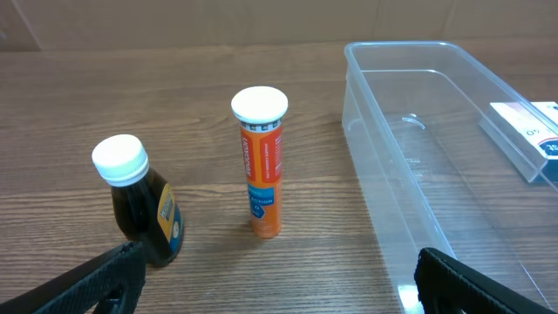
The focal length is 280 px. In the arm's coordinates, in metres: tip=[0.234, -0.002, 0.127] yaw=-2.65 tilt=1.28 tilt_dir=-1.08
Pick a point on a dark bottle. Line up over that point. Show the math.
Dark bottle: at (148, 215)
Going straight down, the gripper lands: below the image
Offset right in the image ≈ -0.090 m
Offset up in the image ≈ 0.070 m
Image right, in the arm's axes = (cos(yaw), sin(yaw)) = (cos(-2.65), sin(-2.65)) = (-0.882, -0.472)
Image up, in the arm's axes = (-sin(yaw), cos(yaw)) = (0.472, -0.882)
Move = offset right · image right + offset up · image up = -0.090 · (-0.882, -0.472) + 0.070 · (0.472, -0.882) = (0.112, -0.019) m
New position = tip + move = (0.234, -0.002) + (0.112, -0.019) = (0.346, -0.021) m
Length of the move = √(0.112² + (-0.019)²) = 0.114 m
Already lined up (within 0.02 m)? 0.114 ≥ 0.02, so no
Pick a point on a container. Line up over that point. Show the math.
Container: at (454, 203)
Going straight down, the gripper lands: below the image
Offset right in the image ≈ 0.176 m
Offset up in the image ≈ 0.129 m
Image right, in the arm's axes = (cos(yaw), sin(yaw)) = (cos(-2.65), sin(-2.65)) = (-0.882, -0.472)
Image up, in the arm's axes = (-sin(yaw), cos(yaw)) = (0.472, -0.882)
Move = offset right · image right + offset up · image up = 0.176 · (-0.882, -0.472) + 0.129 · (0.472, -0.882) = (-0.094, -0.197) m
New position = tip + move = (0.234, -0.002) + (-0.094, -0.197) = (0.140, -0.199) m
Length of the move = √((-0.094)² + (-0.197)²) = 0.218 m
Already lined up (within 0.02 m)? 0.218 ≥ 0.02, so no
